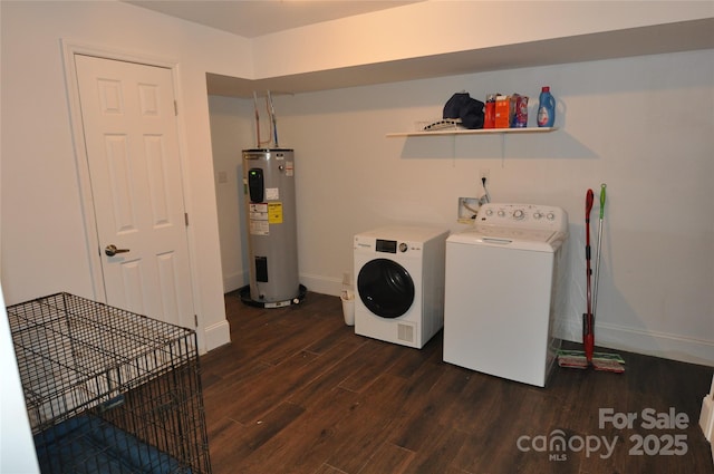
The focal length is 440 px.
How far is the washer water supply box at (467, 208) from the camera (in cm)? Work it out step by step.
Endpoints: (468, 197), (468, 222)
Physical size: about 21.4 cm
Apparent size = 222 - 197 = 25 px
Distance from the camera = focal length * physical size / apparent size = 440 * 21.4 / 25 = 376.6 cm
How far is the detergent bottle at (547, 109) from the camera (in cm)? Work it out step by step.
Endpoints: (546, 86), (545, 127)
Physical size: about 29.1 cm
Apparent size = sqrt((546 - 545)^2 + (127 - 86)^2) = 41 px
Distance from the camera = focal length * physical size / apparent size = 440 * 29.1 / 41 = 312.3 cm
